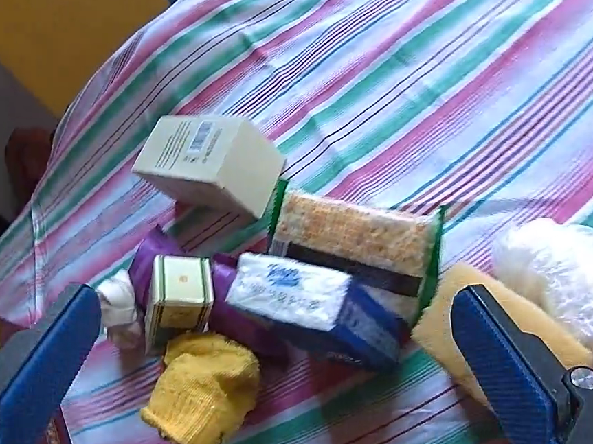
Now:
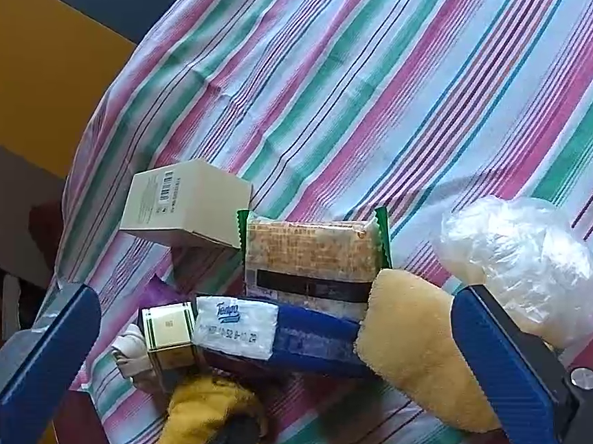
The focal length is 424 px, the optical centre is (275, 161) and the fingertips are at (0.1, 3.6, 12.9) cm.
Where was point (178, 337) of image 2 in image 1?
[191, 294]
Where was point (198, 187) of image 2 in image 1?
[237, 144]
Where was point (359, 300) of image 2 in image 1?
[399, 292]
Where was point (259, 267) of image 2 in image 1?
[292, 240]
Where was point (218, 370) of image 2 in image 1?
[222, 339]
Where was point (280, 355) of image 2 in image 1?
[338, 328]
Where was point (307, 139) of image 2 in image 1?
[357, 127]
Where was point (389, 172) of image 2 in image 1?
[441, 178]
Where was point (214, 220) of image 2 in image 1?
[245, 182]
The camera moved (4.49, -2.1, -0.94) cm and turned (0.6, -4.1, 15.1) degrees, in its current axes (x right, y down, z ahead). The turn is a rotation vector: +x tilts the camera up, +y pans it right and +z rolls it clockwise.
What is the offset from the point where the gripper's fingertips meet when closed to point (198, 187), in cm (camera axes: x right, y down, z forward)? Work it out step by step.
In image 1: (237, 144)
Lens distortion: small
Without the rotation = (237, 144) rotated by (-0.6, 4.1, -15.1) degrees = (265, 155)
Parallax in x = 265 - 198 = 67 px
Pixels from centre = 265 - 275 = -10 px
Depth = (focal length · move right - pixels from centre · move ahead) / parallax = (424 · 4.49 - (-10) · (-0.94)) / 67 = (1903.76 - 9.4) / 67 = 1894.36 / 67 = 28.3 cm
Right of the camera = (x - centre x) · depth / focal length = (198 - 275) · 28.3 / 424 = -5.1 cm
Down from the camera = (y - centre y) · depth / focal length = (187 - 161) · 28.3 / 424 = 1.7 cm
Offset = (right, down, depth) - fingertips = (-5.1, 1.7, 28.3) - (0.1, 3.6, 12.9) = (-5.2, -1.9, 15.4) cm
Between the fingers? no
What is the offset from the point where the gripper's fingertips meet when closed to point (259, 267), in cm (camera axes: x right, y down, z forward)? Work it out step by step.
In image 1: (292, 240)
Lens distortion: small
Without the rotation = (292, 240) rotated by (-0.6, 4.1, -15.1) degrees = (343, 234)
Parallax in x = 343 - 259 = 84 px
Pixels from centre = 343 - 275 = 68 px
Depth = (focal length · move right - pixels from centre · move ahead) / parallax = (424 · 4.49 - 68 · (-0.94)) / 84 = (1903.76 - (-63.92)) / 84 = 1967.68 / 84 = 23.4 cm
Right of the camera ≈ -0.9 cm
Down from the camera ≈ 6.0 cm
Offset = (right, down, depth) - fingertips = (-0.9, 6.0, 23.4) - (0.1, 3.6, 12.9) = (-1.0, 2.4, 10.5) cm
Between the fingers? no
